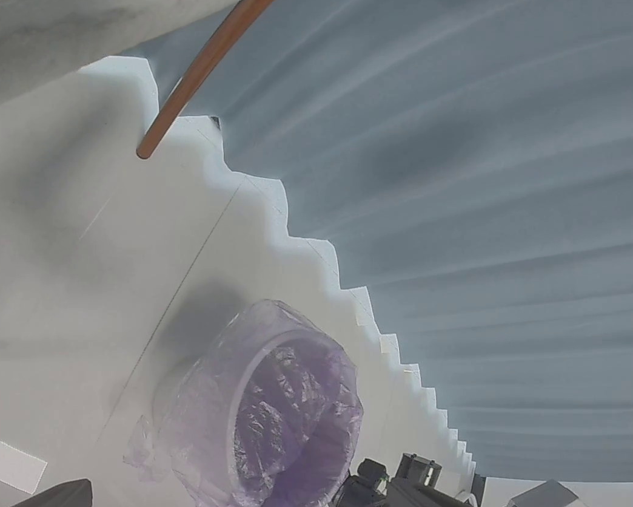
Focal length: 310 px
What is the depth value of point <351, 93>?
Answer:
It's about 46.7 centimetres away.
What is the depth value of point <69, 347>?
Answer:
It's about 32.7 centimetres away.
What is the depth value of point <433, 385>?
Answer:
It's about 110.7 centimetres away.
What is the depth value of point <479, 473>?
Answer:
It's about 169.5 centimetres away.
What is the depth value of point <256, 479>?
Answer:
It's about 24.0 centimetres away.
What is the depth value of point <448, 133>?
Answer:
It's about 52.2 centimetres away.
